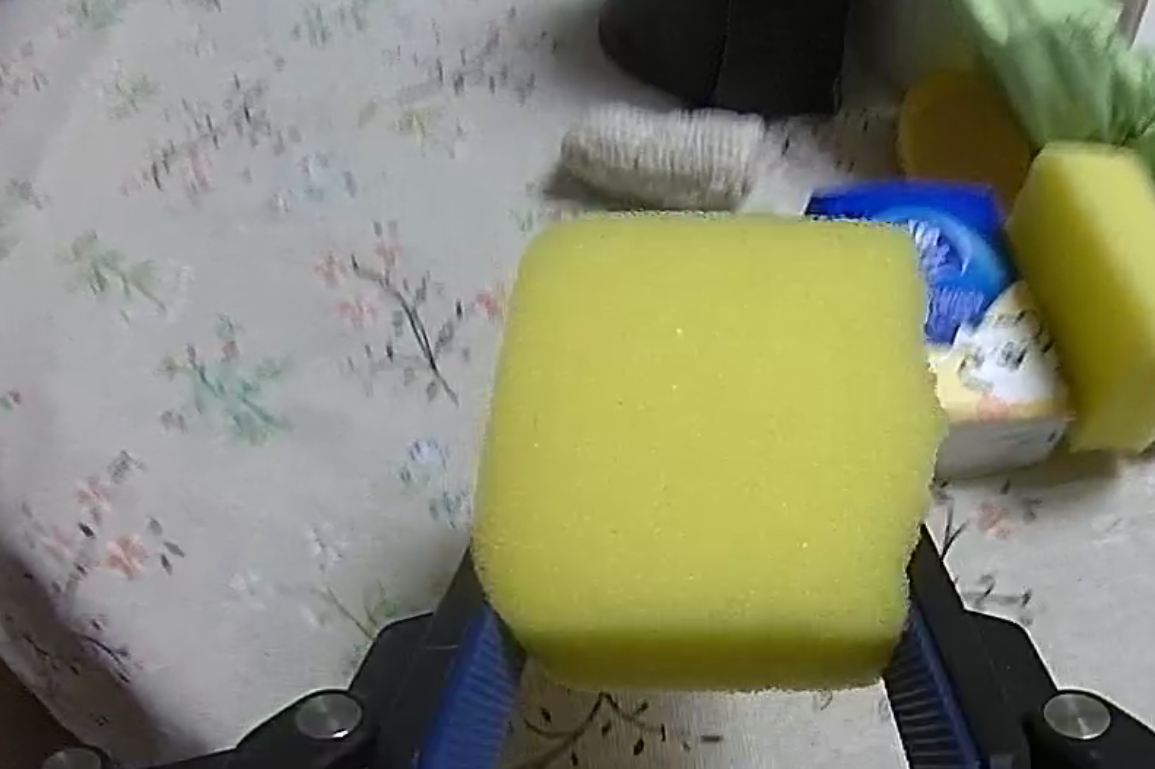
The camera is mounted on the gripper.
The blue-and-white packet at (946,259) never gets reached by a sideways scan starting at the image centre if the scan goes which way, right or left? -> left
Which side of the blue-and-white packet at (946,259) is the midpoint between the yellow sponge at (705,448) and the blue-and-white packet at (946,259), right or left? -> left
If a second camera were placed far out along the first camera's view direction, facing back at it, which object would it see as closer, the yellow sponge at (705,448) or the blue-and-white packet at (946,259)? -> the blue-and-white packet
